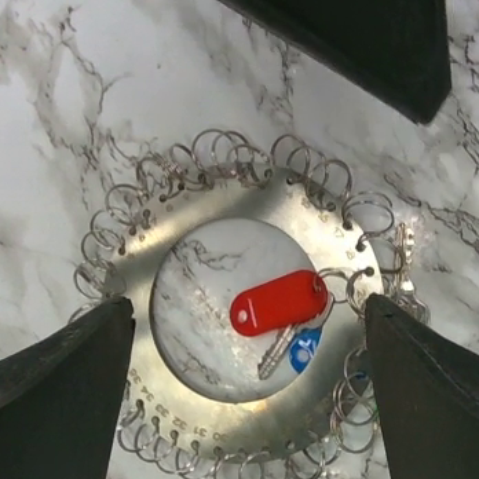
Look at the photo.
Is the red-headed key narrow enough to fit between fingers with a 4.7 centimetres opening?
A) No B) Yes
B

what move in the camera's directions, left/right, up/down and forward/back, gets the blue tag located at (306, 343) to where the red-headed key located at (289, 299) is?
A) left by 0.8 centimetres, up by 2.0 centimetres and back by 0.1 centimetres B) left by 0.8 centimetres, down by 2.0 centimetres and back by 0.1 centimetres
A

